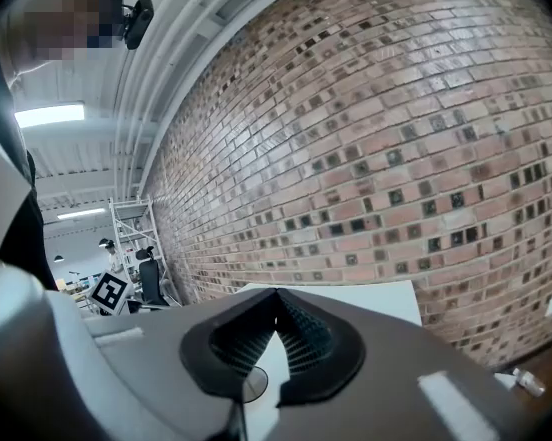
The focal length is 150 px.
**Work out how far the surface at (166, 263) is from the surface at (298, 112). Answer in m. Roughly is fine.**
The distance is about 2.63 m.

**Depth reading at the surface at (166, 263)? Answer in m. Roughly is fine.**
2.06 m.

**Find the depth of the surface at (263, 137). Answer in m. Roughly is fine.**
Approximately 0.63 m.

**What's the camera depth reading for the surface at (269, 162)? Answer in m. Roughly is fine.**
Close to 0.64 m.

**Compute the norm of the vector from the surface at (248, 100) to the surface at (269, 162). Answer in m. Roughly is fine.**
About 0.37 m, straight-line.

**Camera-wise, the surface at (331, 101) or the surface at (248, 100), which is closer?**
The surface at (331, 101) is closer.

